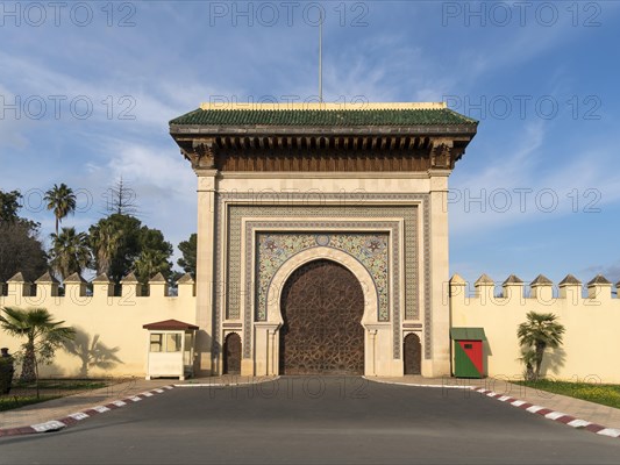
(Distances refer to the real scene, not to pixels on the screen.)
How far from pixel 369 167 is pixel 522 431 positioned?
38.7ft

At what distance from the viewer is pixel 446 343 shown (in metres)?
18.4

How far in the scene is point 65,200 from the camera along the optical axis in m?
45.3

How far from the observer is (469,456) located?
7.05 metres

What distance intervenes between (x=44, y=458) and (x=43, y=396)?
7216 millimetres

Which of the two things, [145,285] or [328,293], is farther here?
[145,285]

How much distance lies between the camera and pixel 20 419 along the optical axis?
10.1 meters

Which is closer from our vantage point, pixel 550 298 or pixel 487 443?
pixel 487 443

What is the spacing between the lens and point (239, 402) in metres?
12.4

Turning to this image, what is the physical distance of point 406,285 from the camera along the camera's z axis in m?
18.9

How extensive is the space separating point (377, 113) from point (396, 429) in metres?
13.1

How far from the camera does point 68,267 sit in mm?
36927

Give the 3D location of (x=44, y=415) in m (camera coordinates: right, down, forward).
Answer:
(-4.52, 3.12, 10.43)

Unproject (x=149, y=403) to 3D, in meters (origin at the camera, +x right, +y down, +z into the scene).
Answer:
(-3.21, 3.44, 12.22)

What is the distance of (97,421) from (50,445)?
2.21m

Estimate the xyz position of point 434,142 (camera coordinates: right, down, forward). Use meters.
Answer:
(3.89, -2.82, 18.87)

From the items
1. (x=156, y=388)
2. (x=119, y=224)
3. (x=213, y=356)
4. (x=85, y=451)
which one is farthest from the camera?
(x=119, y=224)

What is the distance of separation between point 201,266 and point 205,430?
10.4m

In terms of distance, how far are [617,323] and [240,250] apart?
12.0m

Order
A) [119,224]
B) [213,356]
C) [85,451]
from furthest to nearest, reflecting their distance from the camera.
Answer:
[119,224] > [213,356] > [85,451]

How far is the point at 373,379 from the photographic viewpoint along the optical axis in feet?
57.8

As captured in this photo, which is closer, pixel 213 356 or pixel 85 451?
pixel 85 451

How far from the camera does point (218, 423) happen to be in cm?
962
